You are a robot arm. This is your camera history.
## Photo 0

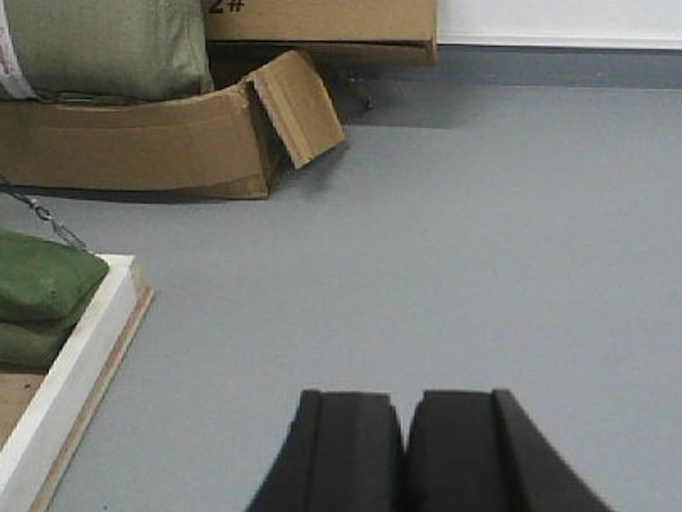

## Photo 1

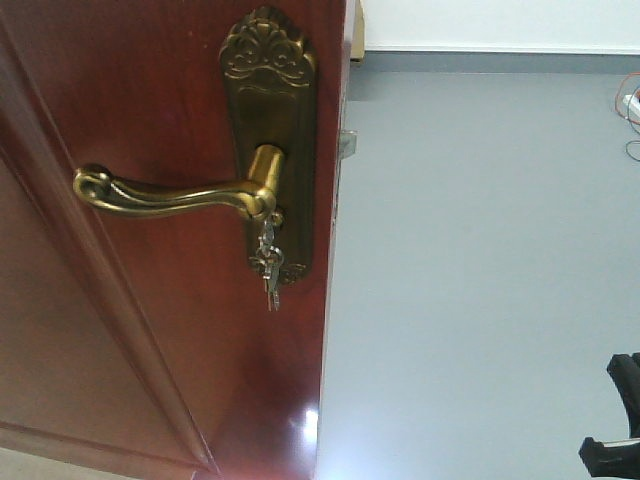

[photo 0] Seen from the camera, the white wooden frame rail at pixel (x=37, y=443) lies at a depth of 1.21 meters.
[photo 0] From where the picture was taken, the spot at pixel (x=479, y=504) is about 0.10 meters away.
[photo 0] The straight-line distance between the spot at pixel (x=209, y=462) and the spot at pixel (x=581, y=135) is 1.16 meters.
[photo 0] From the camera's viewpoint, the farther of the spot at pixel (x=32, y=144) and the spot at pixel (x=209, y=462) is the spot at pixel (x=32, y=144).
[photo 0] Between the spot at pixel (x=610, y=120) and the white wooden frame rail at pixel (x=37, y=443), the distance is 1.43 meters.
